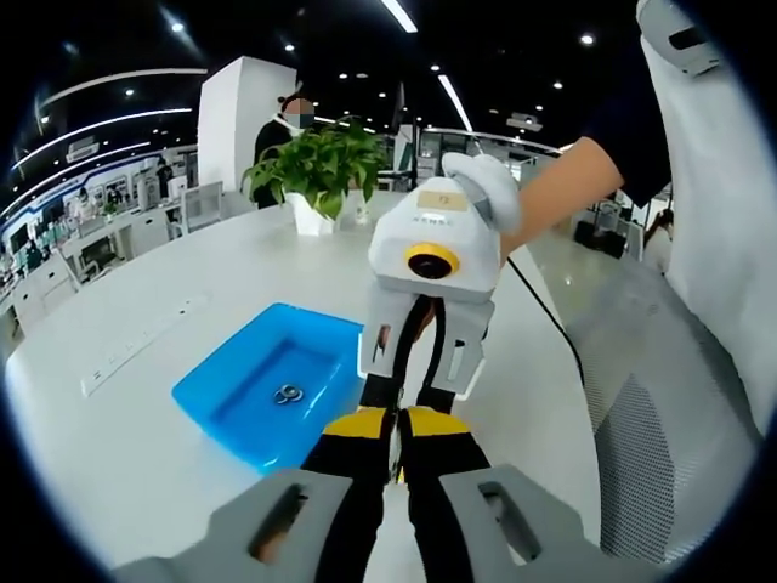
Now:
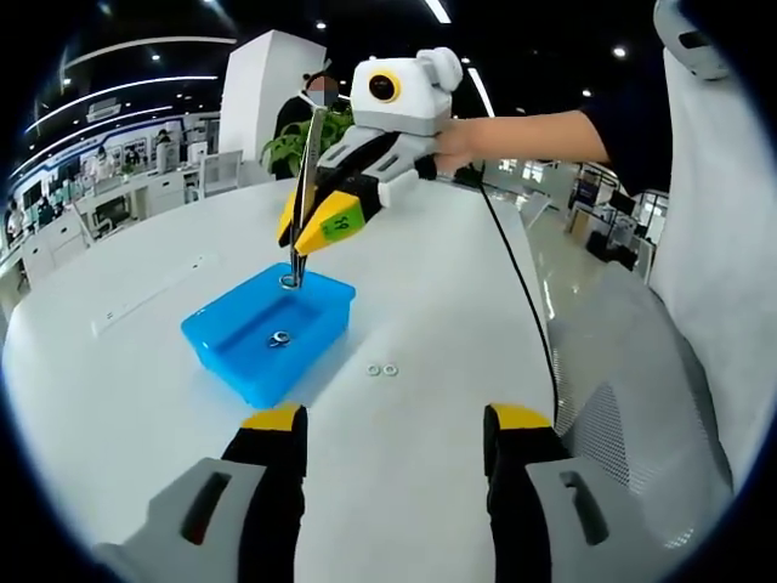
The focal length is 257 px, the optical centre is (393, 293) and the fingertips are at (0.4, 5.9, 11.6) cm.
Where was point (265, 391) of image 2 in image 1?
[279, 458]
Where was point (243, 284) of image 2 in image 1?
[238, 333]
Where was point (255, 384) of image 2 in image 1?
[265, 451]
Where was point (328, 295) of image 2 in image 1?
[333, 336]
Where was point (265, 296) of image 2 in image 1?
[263, 345]
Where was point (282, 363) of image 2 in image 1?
[294, 423]
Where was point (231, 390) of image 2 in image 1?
[237, 460]
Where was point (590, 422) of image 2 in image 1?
[622, 420]
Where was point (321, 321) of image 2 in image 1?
[330, 368]
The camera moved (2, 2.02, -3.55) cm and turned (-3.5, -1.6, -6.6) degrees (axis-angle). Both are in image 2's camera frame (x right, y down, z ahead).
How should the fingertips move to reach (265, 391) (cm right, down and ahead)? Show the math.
In image 1: (279, 458)
Lens distortion: too large to triangulate
Depth ≈ 17.9 cm
Right of the camera ≈ -10.4 cm
Down from the camera ≈ 8.0 cm
From the fingertips = (right, down, depth) − fingertips = (-10.4, 8.0, 17.9) − (0.4, 5.9, 11.6) = (-10.8, 2.1, 6.3) cm
Between the fingers? no
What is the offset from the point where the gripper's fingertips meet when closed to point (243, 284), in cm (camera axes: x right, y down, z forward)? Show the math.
In image 1: (238, 333)
Lens distortion: too large to triangulate
Depth ≈ 26.1 cm
Right of the camera ≈ -17.4 cm
Down from the camera ≈ -0.9 cm
From the fingertips = (right, down, depth) − fingertips = (-17.4, -0.9, 26.1) − (0.4, 5.9, 11.6) = (-17.8, -6.8, 14.5) cm
Between the fingers? no
